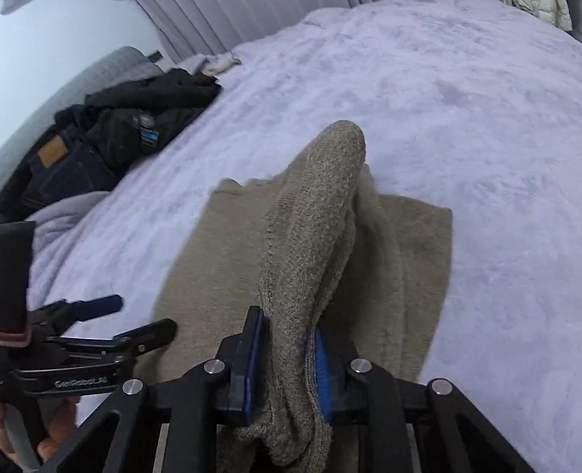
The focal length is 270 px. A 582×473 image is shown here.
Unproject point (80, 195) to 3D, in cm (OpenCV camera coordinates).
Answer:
(-58.5, -12.2, 58.4)

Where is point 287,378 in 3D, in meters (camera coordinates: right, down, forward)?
(-0.001, 0.051, 0.088)

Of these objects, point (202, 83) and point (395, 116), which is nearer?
point (395, 116)

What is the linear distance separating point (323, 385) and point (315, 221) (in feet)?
0.21

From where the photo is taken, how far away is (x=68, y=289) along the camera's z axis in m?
0.41

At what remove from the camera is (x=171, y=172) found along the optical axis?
477 mm

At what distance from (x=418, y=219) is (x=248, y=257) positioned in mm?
147

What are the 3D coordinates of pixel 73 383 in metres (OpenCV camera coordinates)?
(-0.120, 0.080, 0.096)

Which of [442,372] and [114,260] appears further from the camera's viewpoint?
[114,260]

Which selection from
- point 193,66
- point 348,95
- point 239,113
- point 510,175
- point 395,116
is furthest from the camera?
point 193,66

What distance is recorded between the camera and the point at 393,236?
18.4cm

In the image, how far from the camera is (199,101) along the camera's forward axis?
0.62m

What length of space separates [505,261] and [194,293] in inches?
10.15

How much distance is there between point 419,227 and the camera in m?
0.18

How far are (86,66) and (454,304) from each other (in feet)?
6.49

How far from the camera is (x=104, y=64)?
103.9cm

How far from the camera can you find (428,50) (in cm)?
35.3

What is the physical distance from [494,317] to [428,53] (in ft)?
1.46

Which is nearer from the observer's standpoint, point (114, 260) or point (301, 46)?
point (114, 260)

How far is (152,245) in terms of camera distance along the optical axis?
0.35 m

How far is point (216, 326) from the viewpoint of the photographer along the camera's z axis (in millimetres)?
205

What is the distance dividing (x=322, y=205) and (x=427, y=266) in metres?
0.10

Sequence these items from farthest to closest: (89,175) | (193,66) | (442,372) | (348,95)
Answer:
(193,66) > (89,175) > (348,95) > (442,372)
